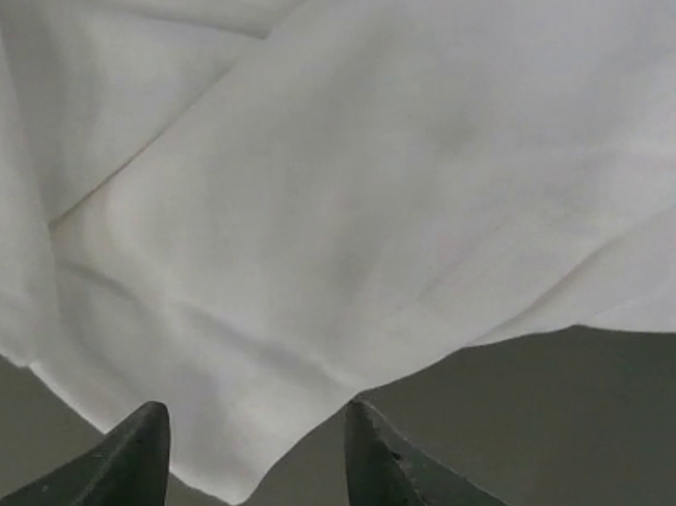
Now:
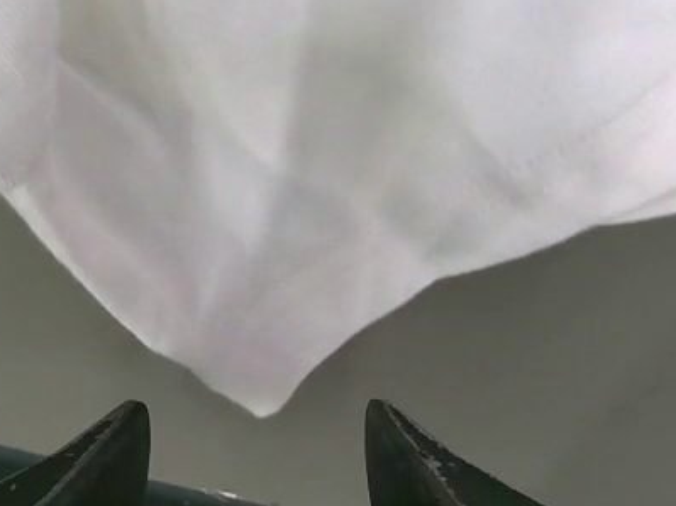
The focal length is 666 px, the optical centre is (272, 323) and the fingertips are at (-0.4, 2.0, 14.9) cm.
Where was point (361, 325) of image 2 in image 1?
[305, 432]
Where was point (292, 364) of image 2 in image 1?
[255, 463]
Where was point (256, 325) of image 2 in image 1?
[223, 438]
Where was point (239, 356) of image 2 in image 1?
[212, 461]
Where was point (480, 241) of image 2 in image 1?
[379, 366]
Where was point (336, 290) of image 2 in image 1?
[281, 407]
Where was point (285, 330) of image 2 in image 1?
[246, 439]
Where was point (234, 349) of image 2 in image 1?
[208, 455]
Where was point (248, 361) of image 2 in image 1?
[219, 464]
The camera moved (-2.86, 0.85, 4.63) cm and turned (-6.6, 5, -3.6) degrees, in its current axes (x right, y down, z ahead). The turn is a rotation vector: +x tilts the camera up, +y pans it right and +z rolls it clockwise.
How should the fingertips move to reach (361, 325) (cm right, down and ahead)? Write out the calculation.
In image 1: (305, 432)
Lens distortion: small
With the camera's turn undone = (305, 432) rotated by (6.6, -5, 3.6) degrees = (242, 354)
Shift in x = 242 - 361 = -119 px
Pixels from centre = 242 - 272 = -30 px
Depth = (focal length · move right - pixels from centre · move ahead) / shift = (666 · (-2.86) - (-30) · 4.63) / (-119) = (-1904.76 - (-138.9)) / (-119) = -1765.86 / (-119) = 14.8 cm
Right of the camera = (x - centre x) · depth / focal length = (361 - 272) · 14.8 / 666 = 2.0 cm
Down from the camera = (y - centre y) · depth / focal length = (325 - 323) · 14.8 / 666 = 0.0 cm
From the fingertips = (right, down, depth) - fingertips = (2.0, 0.0, 14.8) - (-0.4, 2.0, 14.9) = (2.4, -2.0, -0.1) cm
Is that point where the fingertips would close? maybe
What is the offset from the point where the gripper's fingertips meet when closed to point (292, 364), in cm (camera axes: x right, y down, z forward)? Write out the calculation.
In image 1: (255, 463)
Lens distortion: small
With the camera's turn undone = (255, 463) rotated by (6.6, -5, 3.6) degrees = (191, 382)
Shift in x = 191 - 292 = -101 px
Pixels from centre = 191 - 272 = -81 px
Depth = (focal length · move right - pixels from centre · move ahead) / shift = (666 · (-2.86) - (-81) · 4.63) / (-101) = (-1904.76 - (-375.03)) / (-101) = -1529.73 / (-101) = 15.1 cm
Right of the camera = (x - centre x) · depth / focal length = (292 - 272) · 15.1 / 666 = 0.5 cm
Down from the camera = (y - centre y) · depth / focal length = (364 - 323) · 15.1 / 666 = 0.9 cm
From the fingertips = (right, down, depth) - fingertips = (0.5, 0.9, 15.1) - (-0.4, 2.0, 14.9) = (0.9, -1.1, 0.2) cm
Is that point where the fingertips would close? maybe
